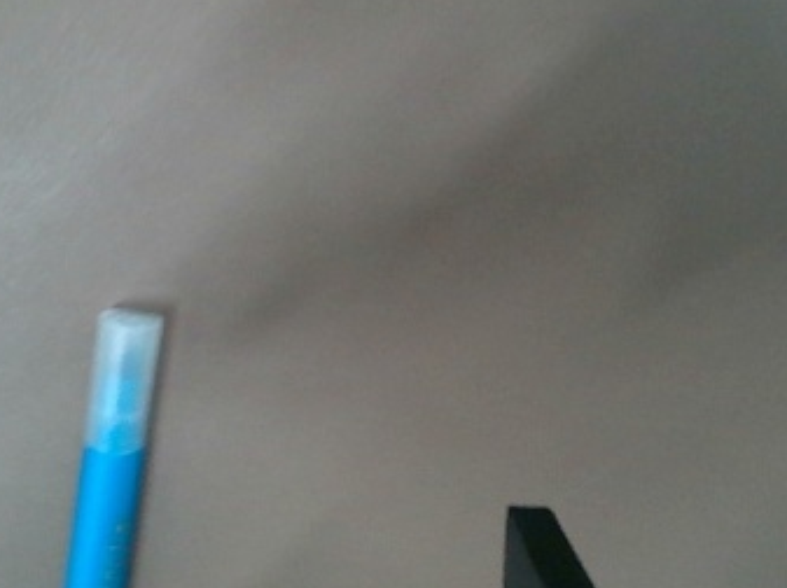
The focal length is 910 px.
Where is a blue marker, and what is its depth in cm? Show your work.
Position in the image: (101, 582)
Opposite edges: (72, 528), (136, 537)
Size in pixels = sqrt((136 - 72)^2 + (537 - 528)^2) = 65 px
Real size ≈ 1.8 cm
Depth = focal length * real size / size in pixels = 910 * 1.8 / 65 = 25.2 cm
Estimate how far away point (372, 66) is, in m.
0.231
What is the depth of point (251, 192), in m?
0.237
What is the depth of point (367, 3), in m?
0.229
